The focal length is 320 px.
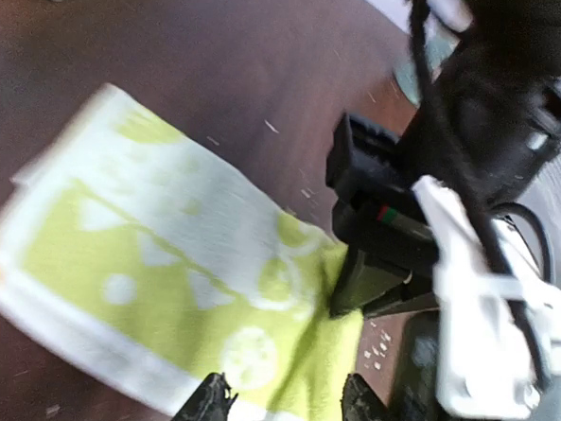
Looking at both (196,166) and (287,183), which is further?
(287,183)

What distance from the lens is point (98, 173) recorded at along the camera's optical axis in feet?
0.475

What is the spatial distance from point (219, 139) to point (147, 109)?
0.052 metres

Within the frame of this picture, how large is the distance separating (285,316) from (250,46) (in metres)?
0.220

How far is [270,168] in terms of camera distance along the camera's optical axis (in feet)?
0.706

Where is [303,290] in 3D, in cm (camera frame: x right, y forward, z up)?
(1.3, 17.8, -4.6)

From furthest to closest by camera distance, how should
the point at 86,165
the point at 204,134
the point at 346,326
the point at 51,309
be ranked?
the point at 204,134 → the point at 346,326 → the point at 86,165 → the point at 51,309

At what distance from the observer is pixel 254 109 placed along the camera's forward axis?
22.8cm

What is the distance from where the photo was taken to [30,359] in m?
0.108

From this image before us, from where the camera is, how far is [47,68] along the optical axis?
0.158 m

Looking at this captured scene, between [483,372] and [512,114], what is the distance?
77 millimetres

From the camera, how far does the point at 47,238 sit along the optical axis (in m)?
0.123

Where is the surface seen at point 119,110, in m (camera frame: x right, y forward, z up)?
(-0.098, 0.172, 0.062)

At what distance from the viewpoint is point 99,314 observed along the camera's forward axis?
123 mm

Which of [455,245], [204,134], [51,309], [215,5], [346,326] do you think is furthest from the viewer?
[215,5]

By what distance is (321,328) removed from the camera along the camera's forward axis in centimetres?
17.1

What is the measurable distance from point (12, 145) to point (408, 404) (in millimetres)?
215

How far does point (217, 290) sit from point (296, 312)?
0.047 m

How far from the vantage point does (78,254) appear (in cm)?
12.8

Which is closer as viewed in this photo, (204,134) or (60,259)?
(60,259)

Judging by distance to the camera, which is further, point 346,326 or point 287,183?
point 287,183

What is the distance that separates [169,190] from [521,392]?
0.569 ft

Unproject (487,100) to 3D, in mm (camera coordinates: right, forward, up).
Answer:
(66, 84, 36)
